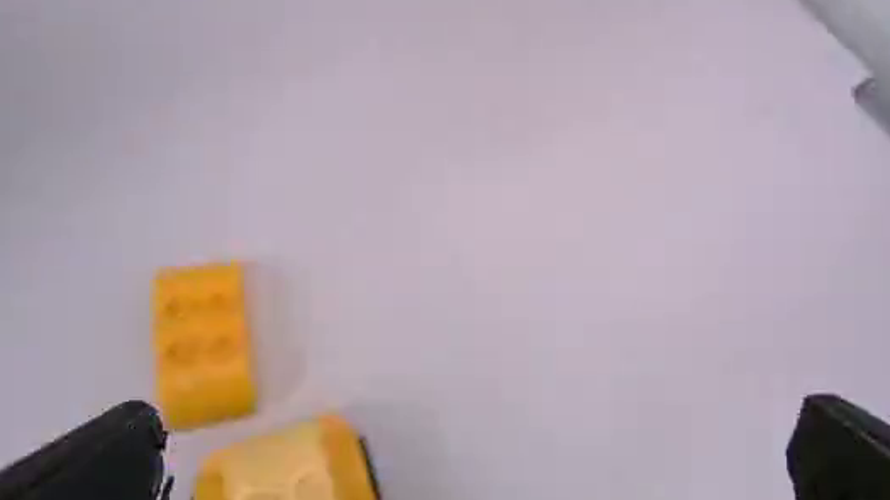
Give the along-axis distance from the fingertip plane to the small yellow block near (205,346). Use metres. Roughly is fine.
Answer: It's 0.12 metres.
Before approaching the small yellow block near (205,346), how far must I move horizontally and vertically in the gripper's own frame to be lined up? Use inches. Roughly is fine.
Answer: Move the gripper 4 inches to the left and 3 inches down.
